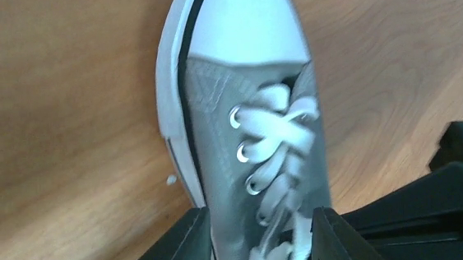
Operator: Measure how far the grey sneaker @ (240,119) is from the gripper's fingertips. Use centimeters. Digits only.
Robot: 5.0
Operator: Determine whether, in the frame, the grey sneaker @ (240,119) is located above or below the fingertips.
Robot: above
